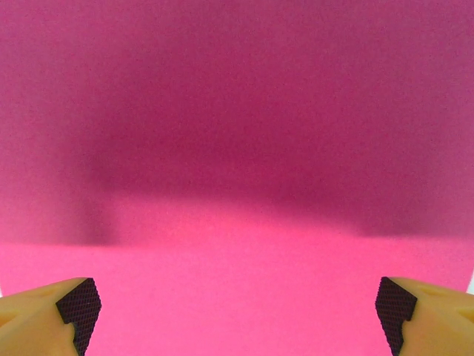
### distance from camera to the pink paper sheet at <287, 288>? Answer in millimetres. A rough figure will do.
119

